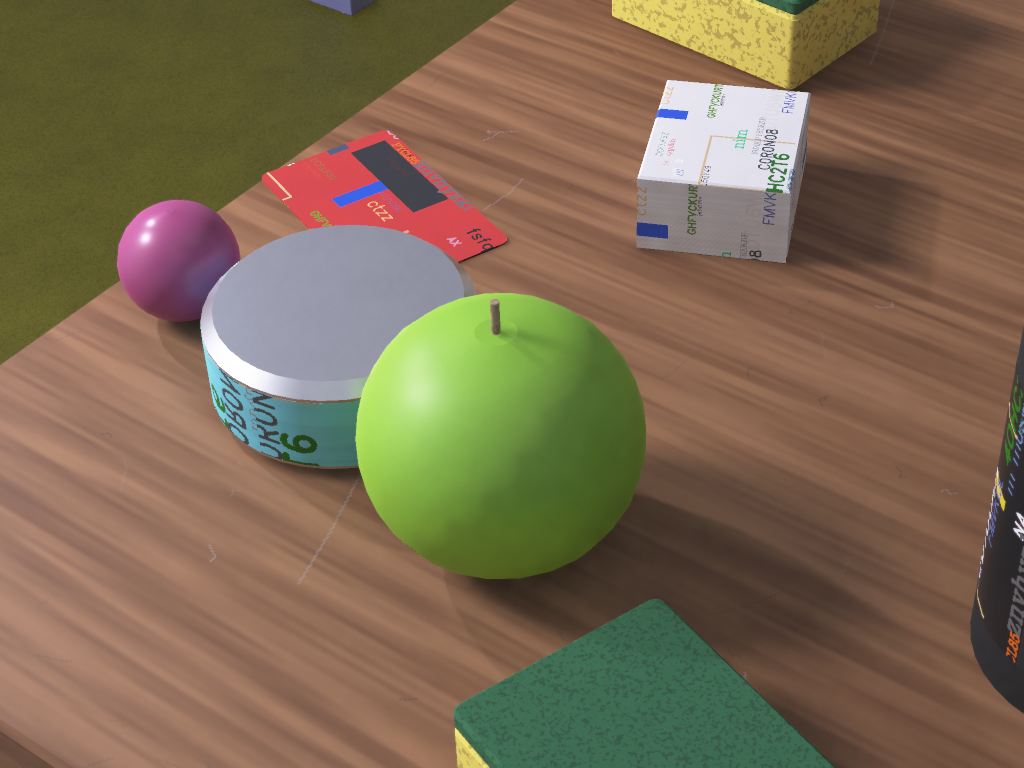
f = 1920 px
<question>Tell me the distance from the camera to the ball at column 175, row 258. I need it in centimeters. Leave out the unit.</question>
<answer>60.8</answer>
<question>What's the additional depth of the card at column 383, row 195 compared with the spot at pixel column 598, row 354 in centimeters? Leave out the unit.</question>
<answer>17.2</answer>
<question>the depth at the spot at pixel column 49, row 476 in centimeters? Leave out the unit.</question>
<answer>58.1</answer>
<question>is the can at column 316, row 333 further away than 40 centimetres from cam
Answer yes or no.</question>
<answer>Yes</answer>
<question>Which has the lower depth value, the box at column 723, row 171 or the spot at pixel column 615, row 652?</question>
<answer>spot at pixel column 615, row 652</answer>
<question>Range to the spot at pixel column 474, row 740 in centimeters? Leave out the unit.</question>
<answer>46.3</answer>
